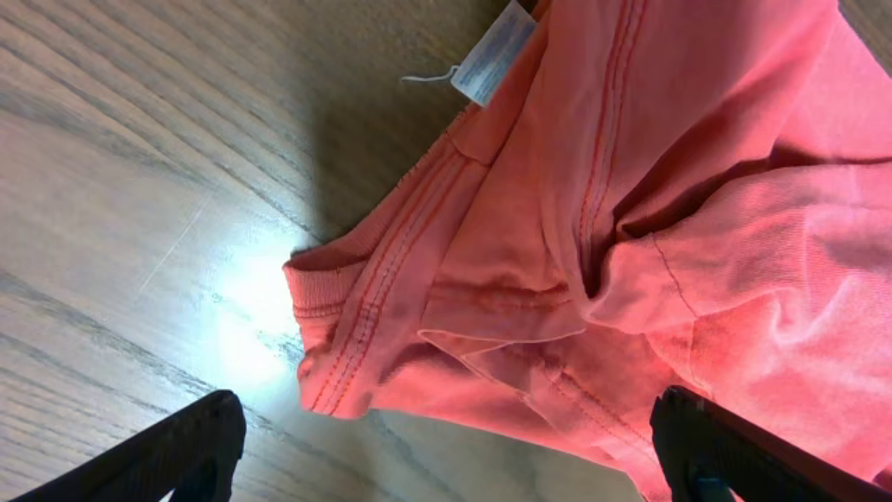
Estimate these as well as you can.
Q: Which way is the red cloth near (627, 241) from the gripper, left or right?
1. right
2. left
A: 1. right
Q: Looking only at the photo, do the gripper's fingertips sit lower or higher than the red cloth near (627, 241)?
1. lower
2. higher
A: 1. lower
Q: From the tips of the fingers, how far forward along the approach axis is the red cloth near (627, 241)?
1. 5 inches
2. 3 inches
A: 2. 3 inches
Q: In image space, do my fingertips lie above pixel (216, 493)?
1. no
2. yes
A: 2. yes
